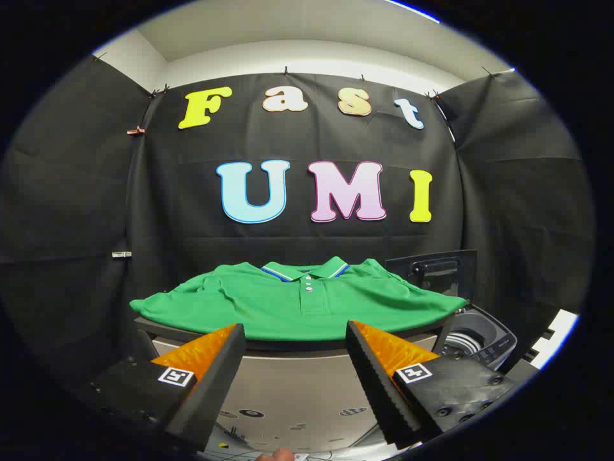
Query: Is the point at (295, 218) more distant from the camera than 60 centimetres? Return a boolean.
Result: True
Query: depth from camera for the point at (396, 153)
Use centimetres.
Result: Approximately 93.6 centimetres.
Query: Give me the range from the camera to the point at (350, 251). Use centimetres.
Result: Approximately 92.9 centimetres.
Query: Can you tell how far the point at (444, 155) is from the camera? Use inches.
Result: Approximately 38.4 inches.
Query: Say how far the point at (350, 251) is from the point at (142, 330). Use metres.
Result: Approximately 0.871 metres.
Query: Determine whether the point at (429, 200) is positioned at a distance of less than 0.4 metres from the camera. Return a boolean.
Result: False
